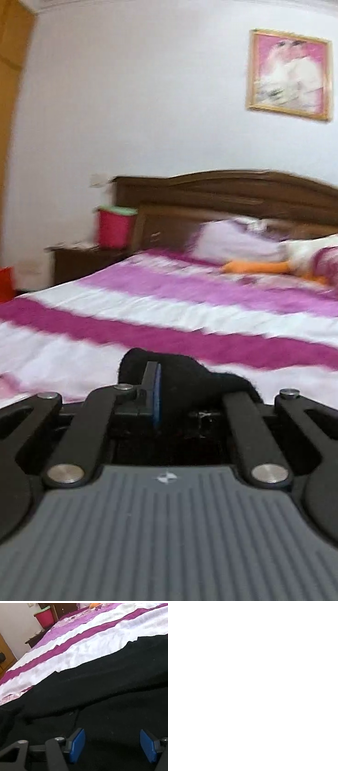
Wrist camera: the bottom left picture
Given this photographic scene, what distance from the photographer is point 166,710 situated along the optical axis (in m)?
0.188

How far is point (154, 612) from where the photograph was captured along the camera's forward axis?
1.495 ft

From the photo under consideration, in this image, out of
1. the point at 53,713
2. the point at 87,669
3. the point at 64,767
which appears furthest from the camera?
the point at 87,669

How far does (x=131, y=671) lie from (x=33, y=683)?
1.177ft

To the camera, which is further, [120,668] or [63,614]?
[63,614]

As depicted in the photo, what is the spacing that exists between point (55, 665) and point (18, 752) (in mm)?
496

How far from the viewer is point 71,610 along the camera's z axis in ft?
6.591

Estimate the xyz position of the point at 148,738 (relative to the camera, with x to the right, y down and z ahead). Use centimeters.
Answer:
(4.1, 3.3, 10.0)

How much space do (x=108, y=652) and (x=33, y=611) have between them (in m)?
2.293

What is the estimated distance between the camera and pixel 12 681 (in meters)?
0.737

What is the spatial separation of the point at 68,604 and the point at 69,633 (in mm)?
1340

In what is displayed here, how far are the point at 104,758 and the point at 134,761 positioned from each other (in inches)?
1.49

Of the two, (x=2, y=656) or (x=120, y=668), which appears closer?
(x=120, y=668)

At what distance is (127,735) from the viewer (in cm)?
18.8

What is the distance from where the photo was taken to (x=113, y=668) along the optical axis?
335mm

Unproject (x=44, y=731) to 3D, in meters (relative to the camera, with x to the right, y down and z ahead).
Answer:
(-0.072, 0.077, 0.286)

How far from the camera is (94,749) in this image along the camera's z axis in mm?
199

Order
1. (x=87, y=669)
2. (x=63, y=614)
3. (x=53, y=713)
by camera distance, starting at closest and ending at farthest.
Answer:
(x=53, y=713)
(x=87, y=669)
(x=63, y=614)

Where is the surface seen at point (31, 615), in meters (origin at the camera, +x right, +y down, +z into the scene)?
(-0.819, -1.071, 2.335)

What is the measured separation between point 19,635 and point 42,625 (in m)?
0.650

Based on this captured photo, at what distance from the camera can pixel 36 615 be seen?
2081 mm

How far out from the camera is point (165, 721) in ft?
0.579

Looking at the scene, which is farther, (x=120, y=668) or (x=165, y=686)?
(x=120, y=668)
